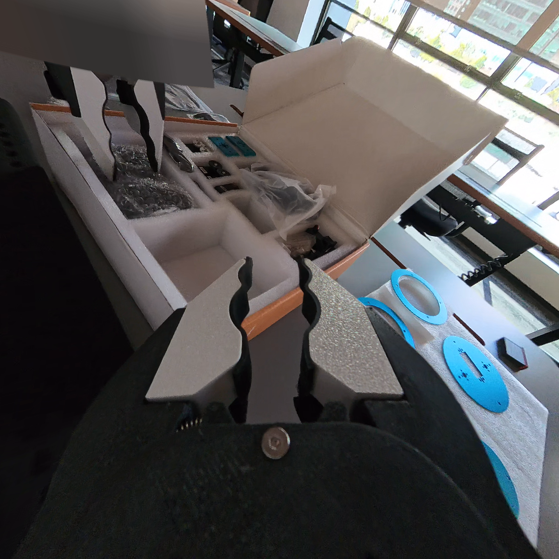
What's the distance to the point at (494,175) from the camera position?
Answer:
The camera is 153.5 cm from the point at (494,175).
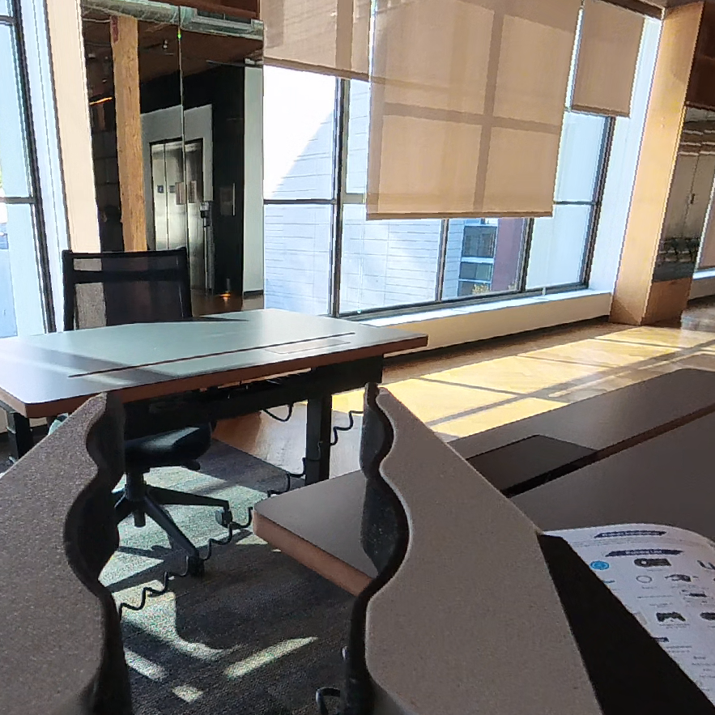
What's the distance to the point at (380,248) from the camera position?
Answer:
The camera is 525.3 cm from the point at (380,248).
